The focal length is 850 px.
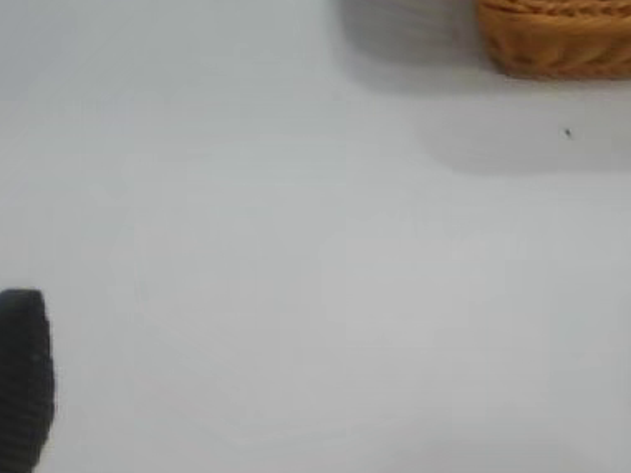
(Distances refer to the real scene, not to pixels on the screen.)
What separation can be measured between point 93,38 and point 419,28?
0.17m

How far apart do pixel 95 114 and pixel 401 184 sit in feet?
0.49

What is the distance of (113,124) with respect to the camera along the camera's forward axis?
1.342 feet

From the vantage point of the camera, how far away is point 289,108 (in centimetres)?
41.7

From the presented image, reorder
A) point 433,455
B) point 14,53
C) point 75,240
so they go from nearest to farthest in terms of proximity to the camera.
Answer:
point 433,455, point 75,240, point 14,53

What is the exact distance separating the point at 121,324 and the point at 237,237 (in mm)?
61

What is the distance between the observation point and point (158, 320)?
35.9 cm

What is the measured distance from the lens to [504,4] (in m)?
0.36

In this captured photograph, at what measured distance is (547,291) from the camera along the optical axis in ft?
1.21

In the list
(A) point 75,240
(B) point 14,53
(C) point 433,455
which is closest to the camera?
(C) point 433,455

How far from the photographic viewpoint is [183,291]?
36.6cm

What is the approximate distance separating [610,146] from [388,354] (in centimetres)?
15.6

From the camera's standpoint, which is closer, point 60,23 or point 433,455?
point 433,455

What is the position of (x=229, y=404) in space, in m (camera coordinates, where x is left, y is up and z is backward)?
(0.033, -0.065, -0.342)

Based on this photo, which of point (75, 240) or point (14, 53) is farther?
point (14, 53)

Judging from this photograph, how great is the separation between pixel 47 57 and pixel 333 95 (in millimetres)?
144

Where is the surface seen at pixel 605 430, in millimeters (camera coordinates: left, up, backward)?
(-114, -76, -341)

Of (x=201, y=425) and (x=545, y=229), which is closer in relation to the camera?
(x=201, y=425)

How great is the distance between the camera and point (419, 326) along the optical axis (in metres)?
0.36

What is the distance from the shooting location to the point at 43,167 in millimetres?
397

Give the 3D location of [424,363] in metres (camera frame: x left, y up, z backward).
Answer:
(-0.045, -0.051, -0.352)

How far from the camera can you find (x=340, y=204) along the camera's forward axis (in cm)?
38.9

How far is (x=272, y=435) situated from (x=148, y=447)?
0.05m
